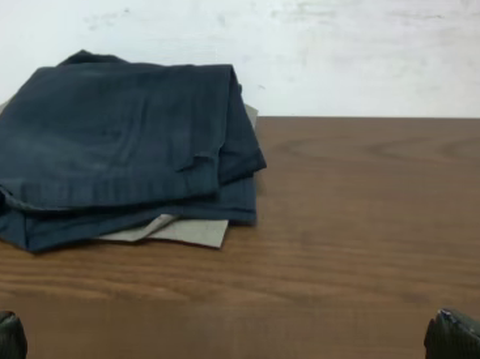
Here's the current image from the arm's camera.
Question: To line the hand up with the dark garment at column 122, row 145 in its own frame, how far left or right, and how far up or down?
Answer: 9.7 centimetres to the left; 6.8 centimetres down

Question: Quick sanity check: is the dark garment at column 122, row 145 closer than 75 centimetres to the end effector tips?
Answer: yes

